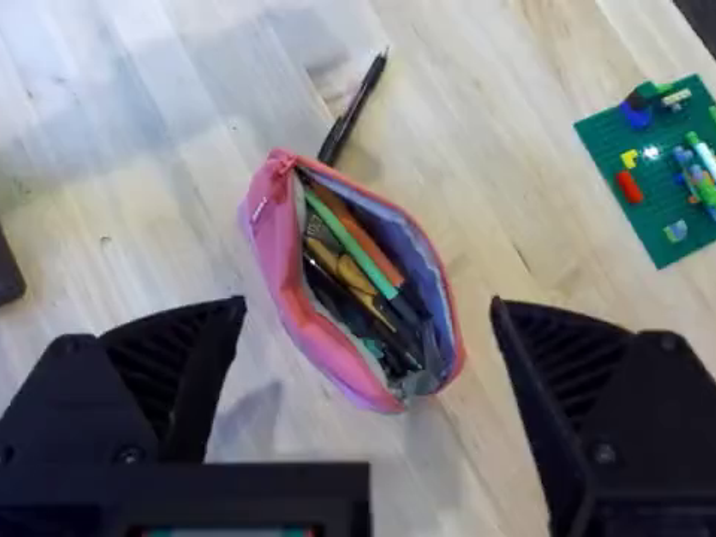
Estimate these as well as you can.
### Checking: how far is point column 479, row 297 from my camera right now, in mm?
477

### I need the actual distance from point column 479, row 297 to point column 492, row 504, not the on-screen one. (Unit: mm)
168

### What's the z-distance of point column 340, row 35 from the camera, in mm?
522

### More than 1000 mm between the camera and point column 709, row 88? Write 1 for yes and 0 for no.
0

